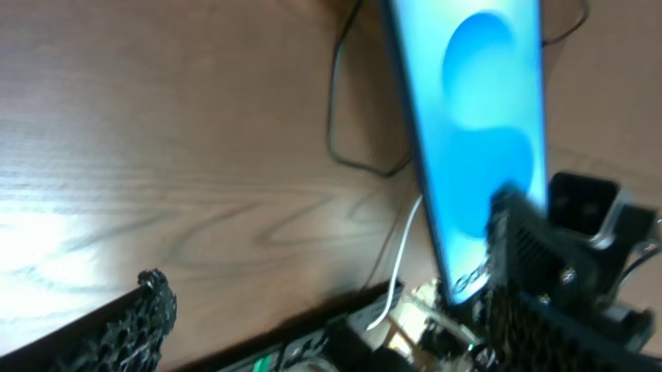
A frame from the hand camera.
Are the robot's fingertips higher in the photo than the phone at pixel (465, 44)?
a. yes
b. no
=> b
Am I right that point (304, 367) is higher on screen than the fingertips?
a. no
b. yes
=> a
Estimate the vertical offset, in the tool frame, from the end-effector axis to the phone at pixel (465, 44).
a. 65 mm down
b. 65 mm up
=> b
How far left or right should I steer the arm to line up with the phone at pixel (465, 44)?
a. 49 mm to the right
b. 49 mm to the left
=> a
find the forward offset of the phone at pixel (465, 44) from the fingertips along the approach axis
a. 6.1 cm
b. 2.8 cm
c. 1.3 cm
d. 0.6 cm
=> a
